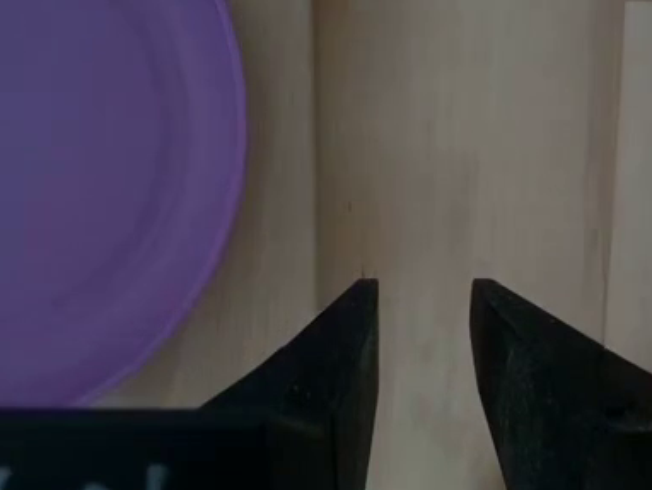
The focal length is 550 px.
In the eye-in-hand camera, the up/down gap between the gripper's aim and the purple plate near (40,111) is 0.022 metres up.
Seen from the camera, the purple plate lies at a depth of 0.200 metres.
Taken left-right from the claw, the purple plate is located 0.136 metres to the left.
